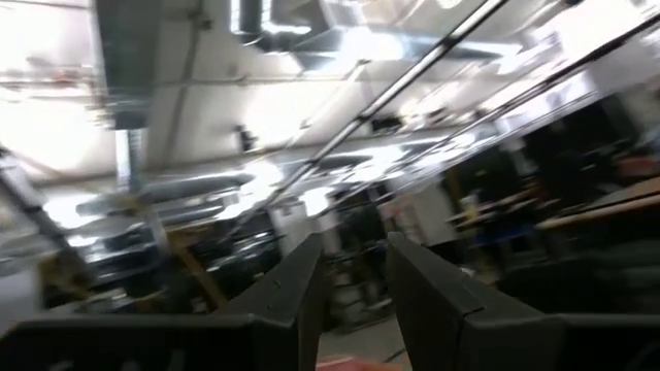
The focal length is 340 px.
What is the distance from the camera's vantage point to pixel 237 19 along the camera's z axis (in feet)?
8.02

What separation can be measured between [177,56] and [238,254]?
3.22 metres

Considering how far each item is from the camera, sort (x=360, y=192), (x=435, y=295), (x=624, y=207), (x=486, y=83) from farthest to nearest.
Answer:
(x=360, y=192)
(x=486, y=83)
(x=624, y=207)
(x=435, y=295)

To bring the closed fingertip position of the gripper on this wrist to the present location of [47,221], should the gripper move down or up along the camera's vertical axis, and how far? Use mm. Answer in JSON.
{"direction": "down", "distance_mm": 330}

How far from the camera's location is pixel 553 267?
2.08m

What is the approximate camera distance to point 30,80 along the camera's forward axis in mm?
2468

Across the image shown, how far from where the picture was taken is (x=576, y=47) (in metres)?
3.65

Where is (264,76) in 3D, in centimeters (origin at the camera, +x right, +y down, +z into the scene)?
(-62.3, -110.1, 329.1)

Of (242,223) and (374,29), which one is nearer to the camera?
(374,29)

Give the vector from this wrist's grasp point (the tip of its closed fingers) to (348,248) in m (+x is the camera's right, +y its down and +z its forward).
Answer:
(0.292, 0.880, 4.822)

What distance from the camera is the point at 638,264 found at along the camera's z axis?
6.711 ft

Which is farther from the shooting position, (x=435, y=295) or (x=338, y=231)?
(x=338, y=231)

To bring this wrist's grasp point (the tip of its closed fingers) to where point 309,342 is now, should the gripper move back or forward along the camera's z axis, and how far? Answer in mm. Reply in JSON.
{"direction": "back", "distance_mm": 38}

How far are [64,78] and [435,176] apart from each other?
4543 millimetres

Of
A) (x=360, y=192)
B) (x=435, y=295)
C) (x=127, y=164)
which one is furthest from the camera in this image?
(x=360, y=192)

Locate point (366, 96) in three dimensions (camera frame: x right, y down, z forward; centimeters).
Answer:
(49.9, -117.2, 426.0)

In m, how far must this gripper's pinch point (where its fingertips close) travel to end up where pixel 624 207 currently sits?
2.60

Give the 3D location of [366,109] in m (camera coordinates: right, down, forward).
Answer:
(0.508, -1.019, 4.341)

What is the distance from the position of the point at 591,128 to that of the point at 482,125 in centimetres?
175.0

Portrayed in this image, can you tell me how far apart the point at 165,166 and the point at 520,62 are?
4594mm

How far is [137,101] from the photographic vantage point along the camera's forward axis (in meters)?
2.77

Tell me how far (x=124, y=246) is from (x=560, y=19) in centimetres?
586.2

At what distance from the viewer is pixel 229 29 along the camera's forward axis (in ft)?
8.62

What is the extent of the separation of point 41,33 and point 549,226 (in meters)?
3.70

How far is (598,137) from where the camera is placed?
9.497ft

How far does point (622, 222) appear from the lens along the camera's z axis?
2.13m

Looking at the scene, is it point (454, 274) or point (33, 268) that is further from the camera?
point (33, 268)
